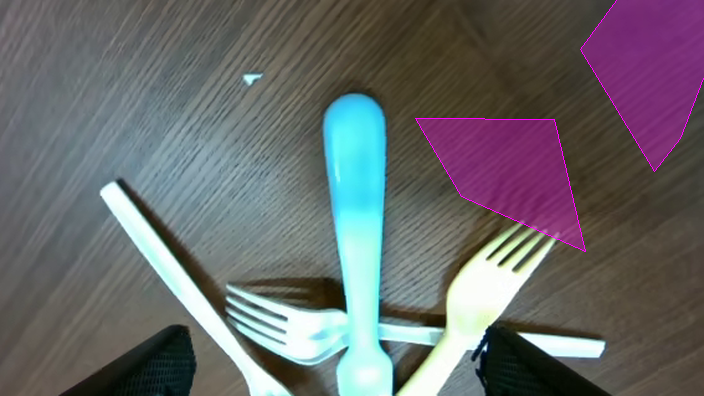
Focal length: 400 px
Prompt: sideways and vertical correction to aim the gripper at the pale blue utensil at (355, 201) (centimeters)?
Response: Getting the TCP in line with the pale blue utensil at (355, 201) takes 0.6 cm right and 0.7 cm up.

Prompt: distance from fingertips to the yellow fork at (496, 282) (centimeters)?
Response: Measured at the fingertips, my distance to the yellow fork at (496, 282) is 9.1 cm.

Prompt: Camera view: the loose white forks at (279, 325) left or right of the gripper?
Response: With the gripper as reference, the loose white forks at (279, 325) sits to the left.

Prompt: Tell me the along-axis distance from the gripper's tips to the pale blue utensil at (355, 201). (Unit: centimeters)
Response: Looking down the gripper's axis, the fingertips are behind the pale blue utensil at (355, 201) by 6.2 cm.

